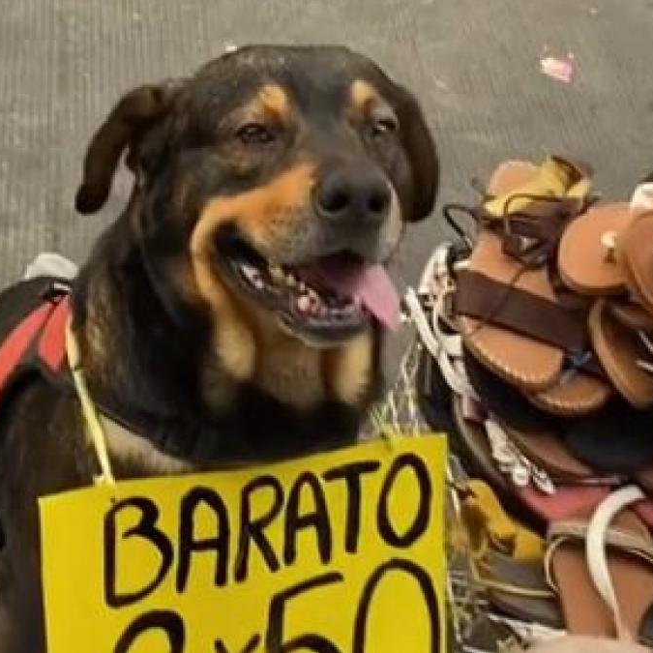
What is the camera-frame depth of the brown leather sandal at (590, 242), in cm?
227.7
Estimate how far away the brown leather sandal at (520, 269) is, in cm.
235.7
